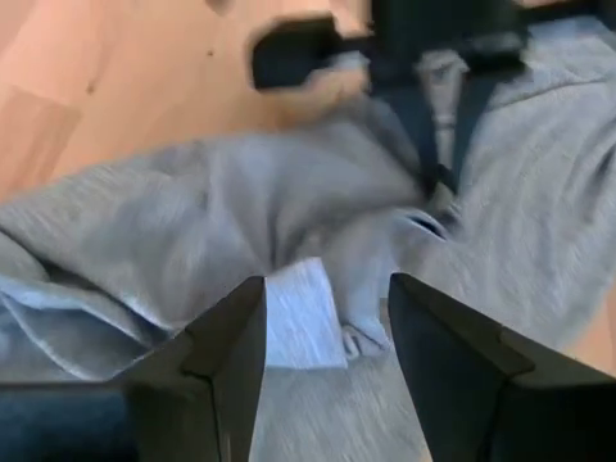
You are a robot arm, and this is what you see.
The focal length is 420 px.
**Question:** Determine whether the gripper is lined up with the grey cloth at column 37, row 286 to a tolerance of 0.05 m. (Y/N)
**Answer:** N.

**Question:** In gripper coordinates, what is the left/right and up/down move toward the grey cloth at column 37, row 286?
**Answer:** Left by 0.108 m, down by 0.021 m.

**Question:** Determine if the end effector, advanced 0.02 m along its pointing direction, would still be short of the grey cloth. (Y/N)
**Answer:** Y.

